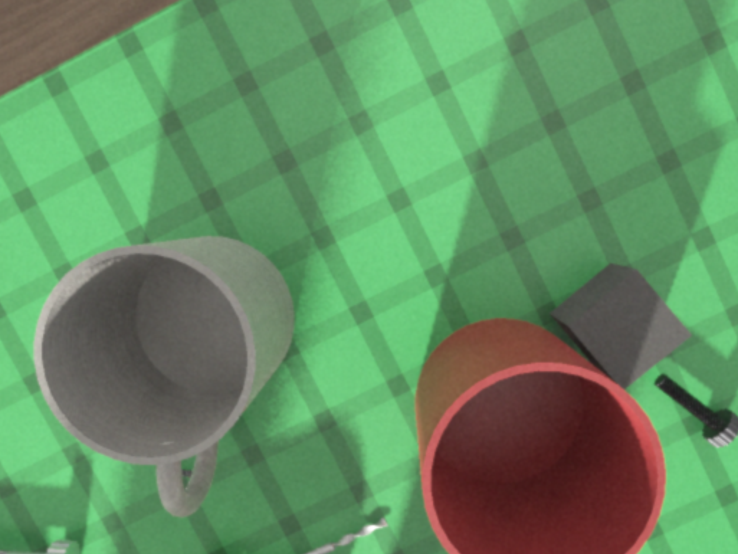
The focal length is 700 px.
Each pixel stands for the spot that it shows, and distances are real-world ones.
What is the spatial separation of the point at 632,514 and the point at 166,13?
0.309m

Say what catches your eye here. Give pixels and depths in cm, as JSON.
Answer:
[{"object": "bolt", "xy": [712, 420], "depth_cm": 34.2}, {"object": "block", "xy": [620, 324], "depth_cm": 31.3}, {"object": "mug", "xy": [163, 353], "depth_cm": 35.9}]

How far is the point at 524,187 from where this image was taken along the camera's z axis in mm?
348

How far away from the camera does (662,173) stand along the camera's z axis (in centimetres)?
34.5

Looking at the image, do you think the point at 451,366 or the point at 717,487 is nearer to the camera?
the point at 451,366

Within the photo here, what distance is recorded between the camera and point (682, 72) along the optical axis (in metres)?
0.340

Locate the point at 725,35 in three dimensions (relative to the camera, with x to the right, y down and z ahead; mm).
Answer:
(172, -117, 338)

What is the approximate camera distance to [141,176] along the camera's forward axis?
1.166ft

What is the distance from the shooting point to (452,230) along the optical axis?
352 mm

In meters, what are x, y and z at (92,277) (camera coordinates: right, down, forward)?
(-0.109, 0.000, 0.279)

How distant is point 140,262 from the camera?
32.2 cm

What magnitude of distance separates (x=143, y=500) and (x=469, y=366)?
203 mm

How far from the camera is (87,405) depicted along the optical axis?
0.928ft

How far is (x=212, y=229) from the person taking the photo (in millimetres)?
356

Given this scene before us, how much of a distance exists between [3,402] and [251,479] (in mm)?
136

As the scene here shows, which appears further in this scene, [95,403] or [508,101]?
[508,101]

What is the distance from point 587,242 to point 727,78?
0.337 ft
